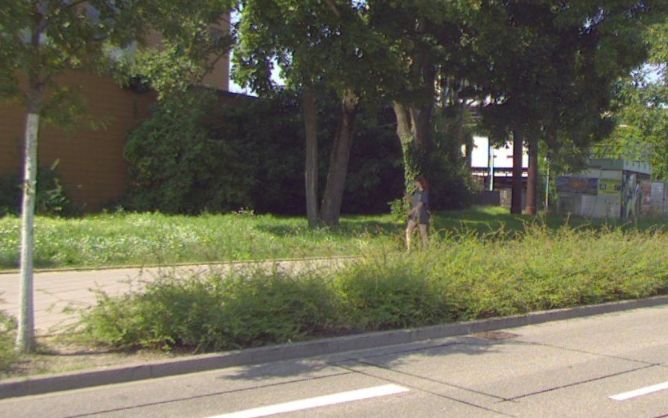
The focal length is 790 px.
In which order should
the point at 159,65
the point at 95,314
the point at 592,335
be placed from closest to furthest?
1. the point at 95,314
2. the point at 592,335
3. the point at 159,65

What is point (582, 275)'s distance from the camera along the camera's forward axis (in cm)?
1082

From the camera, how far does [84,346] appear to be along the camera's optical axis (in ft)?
25.7

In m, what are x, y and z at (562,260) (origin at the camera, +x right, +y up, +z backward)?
(3.29, -0.72, -11.19)

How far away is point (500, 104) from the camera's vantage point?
20.9 m

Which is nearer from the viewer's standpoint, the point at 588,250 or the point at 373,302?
the point at 373,302

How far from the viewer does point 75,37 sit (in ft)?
23.4

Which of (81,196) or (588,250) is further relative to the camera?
(81,196)

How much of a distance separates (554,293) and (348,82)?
7.53m

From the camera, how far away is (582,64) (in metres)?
21.7

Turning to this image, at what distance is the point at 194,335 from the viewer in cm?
781

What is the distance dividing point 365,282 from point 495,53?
10398 mm

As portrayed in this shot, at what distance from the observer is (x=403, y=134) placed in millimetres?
26427

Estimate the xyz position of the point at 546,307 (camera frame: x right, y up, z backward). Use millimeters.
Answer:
(2873, -1279, -10493)

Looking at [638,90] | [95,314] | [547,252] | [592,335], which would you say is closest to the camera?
[95,314]

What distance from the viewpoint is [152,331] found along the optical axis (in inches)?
308

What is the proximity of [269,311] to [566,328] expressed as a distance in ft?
12.0

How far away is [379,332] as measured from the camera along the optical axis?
28.3 ft

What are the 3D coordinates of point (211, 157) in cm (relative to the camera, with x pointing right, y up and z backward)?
(-395, 163, -2674)

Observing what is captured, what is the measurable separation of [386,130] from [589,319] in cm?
1977

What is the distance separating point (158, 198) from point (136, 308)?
1966 centimetres

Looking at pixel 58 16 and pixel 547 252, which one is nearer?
pixel 58 16

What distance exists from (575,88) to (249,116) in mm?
15114
